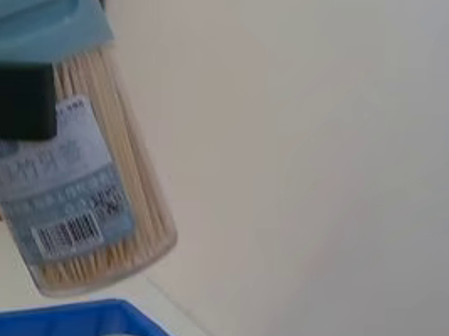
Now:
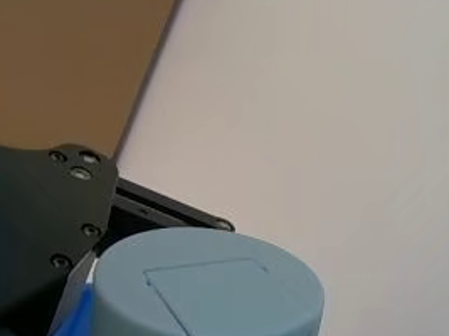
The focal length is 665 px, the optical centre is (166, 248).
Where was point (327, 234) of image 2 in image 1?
[267, 209]
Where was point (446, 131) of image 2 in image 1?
[341, 83]
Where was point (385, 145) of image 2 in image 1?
[295, 112]
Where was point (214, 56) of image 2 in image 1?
[135, 80]
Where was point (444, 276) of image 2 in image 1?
[373, 214]
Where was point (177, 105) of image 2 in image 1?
hidden
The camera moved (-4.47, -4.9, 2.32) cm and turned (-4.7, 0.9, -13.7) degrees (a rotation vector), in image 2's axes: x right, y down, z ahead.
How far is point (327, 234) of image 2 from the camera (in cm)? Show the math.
Match in image 1: (267, 209)
Lens distortion: small
Without the rotation = (267, 209) rotated by (4.7, -0.9, 13.7) degrees = (270, 179)
Disparity in x = 270 - 327 = -57 px
Pixels from centre = 270 - 166 = 104 px
Depth = (focal length * move right - pixels from centre * move ahead) / disparity = (665 * (-4.47) - 104 * 2.32) / (-57) = (-2972.55 - 241.28) / (-57) = -3213.83 / (-57) = 56.4 cm
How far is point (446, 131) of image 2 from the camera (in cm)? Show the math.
Match in image 1: (341, 83)
Lens distortion: small
Without the rotation = (341, 83) rotated by (4.7, -0.9, 13.7) degrees = (375, 71)
Disparity in x = 375 - 446 = -71 px
Pixels from centre = 375 - 166 = 209 px
Depth = (focal length * move right - pixels from centre * move ahead) / disparity = (665 * (-4.47) - 209 * 2.32) / (-71) = (-2972.55 - 484.88) / (-71) = -3457.43 / (-71) = 48.7 cm
